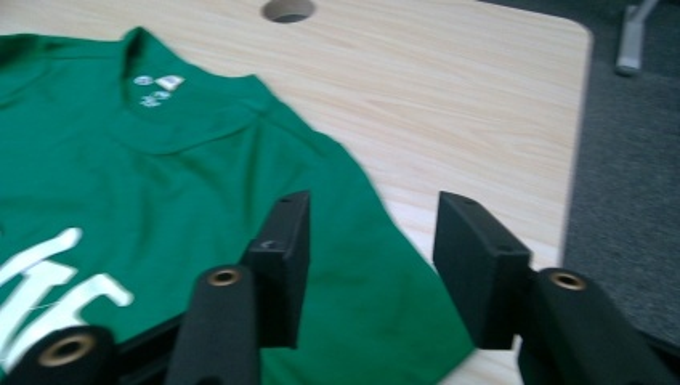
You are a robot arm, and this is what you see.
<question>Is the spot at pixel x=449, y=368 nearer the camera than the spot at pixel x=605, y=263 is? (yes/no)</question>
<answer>yes</answer>
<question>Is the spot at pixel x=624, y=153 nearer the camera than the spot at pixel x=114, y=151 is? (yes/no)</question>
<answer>no</answer>
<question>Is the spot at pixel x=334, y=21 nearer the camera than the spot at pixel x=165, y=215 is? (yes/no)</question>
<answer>no</answer>
